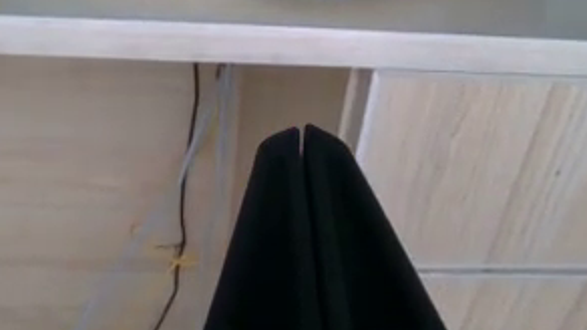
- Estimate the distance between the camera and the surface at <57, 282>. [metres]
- 0.994 meters
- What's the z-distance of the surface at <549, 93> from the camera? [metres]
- 0.344 meters
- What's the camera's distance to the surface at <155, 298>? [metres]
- 1.041 meters
